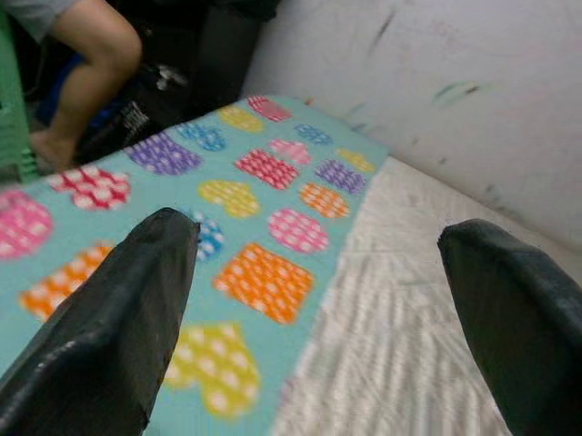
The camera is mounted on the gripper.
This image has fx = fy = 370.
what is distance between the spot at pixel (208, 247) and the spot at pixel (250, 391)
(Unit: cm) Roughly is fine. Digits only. 24
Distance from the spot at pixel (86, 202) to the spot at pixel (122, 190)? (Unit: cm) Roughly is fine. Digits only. 7
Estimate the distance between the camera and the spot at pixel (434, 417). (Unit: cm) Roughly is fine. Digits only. 50
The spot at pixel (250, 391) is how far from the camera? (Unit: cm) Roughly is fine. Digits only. 43
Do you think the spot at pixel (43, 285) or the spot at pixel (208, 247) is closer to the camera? spot at pixel (43, 285)
